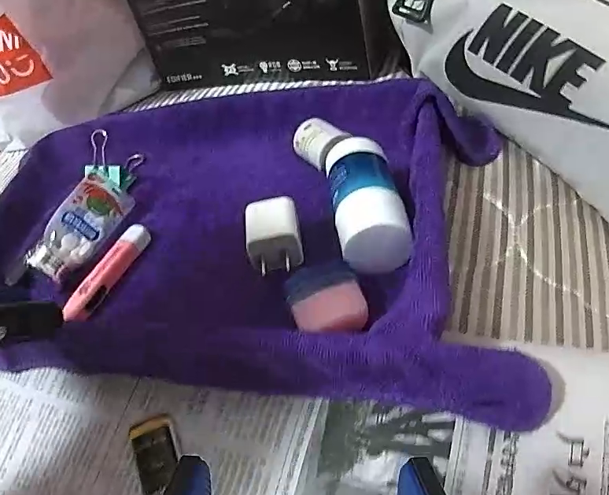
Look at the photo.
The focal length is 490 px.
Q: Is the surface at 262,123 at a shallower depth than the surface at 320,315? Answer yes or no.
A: No.
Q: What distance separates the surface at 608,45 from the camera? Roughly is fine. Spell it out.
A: Nineteen centimetres.
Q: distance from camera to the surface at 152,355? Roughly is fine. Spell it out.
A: Twenty-two centimetres.
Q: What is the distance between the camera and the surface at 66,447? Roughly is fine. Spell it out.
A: Twenty-two centimetres.
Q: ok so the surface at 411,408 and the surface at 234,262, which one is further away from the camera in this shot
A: The surface at 234,262.
